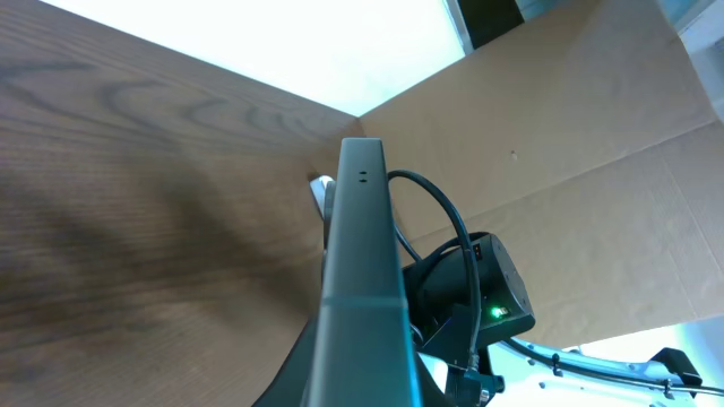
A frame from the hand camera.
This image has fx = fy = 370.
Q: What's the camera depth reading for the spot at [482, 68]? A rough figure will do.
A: roughly 95 centimetres
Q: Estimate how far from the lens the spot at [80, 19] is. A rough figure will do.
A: roughly 41 centimetres
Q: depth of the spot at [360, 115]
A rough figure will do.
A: roughly 112 centimetres
